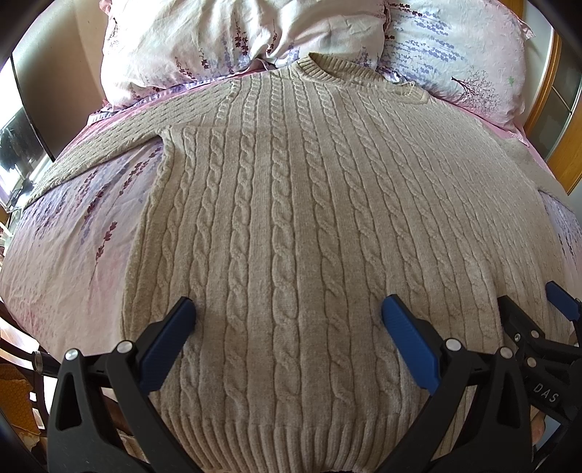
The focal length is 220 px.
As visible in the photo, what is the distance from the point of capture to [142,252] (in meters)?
0.12

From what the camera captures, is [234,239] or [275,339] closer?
[275,339]

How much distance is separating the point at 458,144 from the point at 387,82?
6.52 inches

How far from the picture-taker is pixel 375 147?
0.18 metres

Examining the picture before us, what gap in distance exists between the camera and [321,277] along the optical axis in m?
0.11

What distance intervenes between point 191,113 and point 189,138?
83 mm

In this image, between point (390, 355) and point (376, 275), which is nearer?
point (390, 355)

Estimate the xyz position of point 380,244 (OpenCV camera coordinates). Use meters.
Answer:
(0.054, 0.004, 0.127)

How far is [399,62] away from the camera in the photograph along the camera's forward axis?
0.850 feet

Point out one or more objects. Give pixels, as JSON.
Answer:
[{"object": "bed sheet", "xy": [73, 247]}, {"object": "dark screen", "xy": [22, 145]}, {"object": "beige cable-knit sweater", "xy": [291, 218]}]

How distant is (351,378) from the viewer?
0.09m

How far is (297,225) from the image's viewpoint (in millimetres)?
129

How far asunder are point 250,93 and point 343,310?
10.48 inches

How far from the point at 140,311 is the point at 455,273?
0.19 meters

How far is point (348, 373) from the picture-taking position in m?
0.09

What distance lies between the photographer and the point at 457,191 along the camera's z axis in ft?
0.50

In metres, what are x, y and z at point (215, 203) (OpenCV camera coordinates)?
(-0.050, -0.023, 0.143)

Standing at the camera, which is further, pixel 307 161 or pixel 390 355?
pixel 307 161
